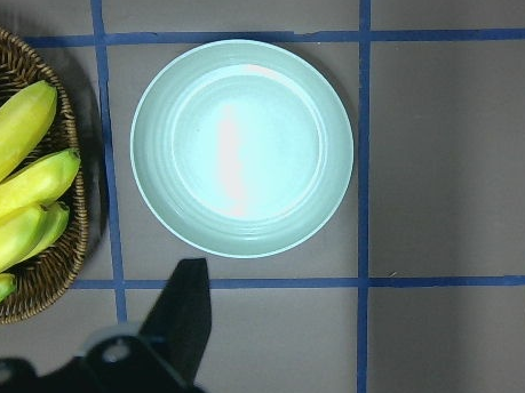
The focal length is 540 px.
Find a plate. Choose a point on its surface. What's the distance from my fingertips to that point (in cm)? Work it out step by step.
Where the fingertips would meet: at (369, 269), depth: about 15.9 cm
Plate: at (244, 146), depth: about 49.4 cm
Forward = object depth - fingertip depth = 49.4 - 15.9 = 33.5 cm
Right of the fingertips: about -9.1 cm
Down from the fingertips: about -3.2 cm
Straight-line distance = sqrt(forward^2 + right^2 + down^2) = sqrt(33.5^2 + (-9.1)^2 + (-3.2)^2) = 34.9 cm
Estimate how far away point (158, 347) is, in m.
0.11
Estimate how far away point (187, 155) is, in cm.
49.4
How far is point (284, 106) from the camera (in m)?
0.49
